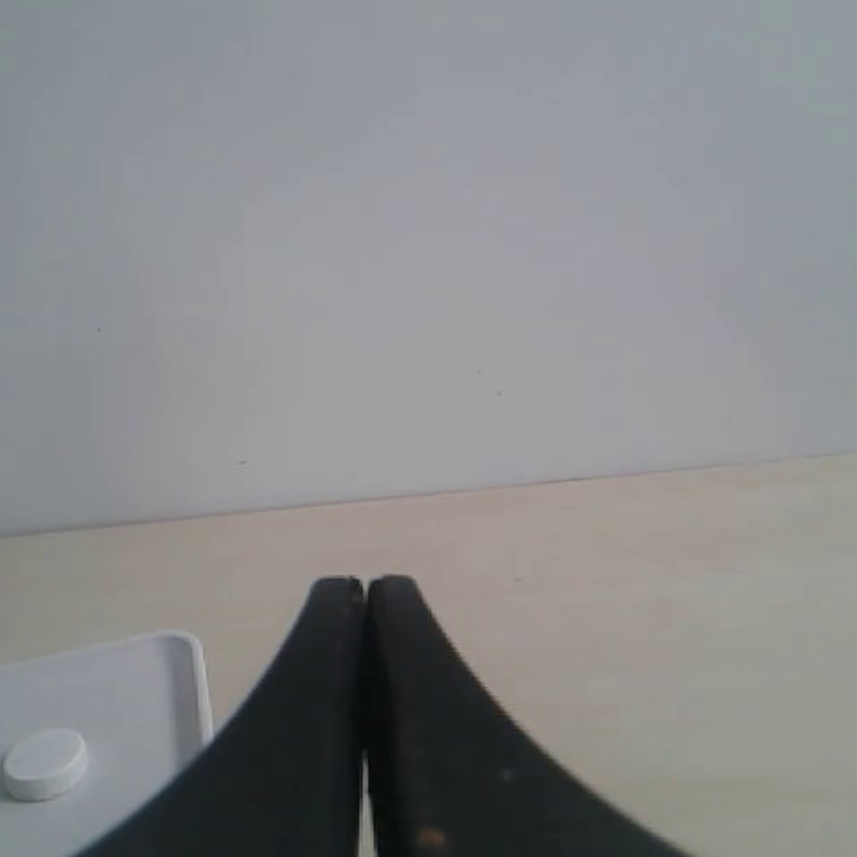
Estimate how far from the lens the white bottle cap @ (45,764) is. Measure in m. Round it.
~0.45 m

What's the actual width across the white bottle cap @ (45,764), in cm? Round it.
~4 cm

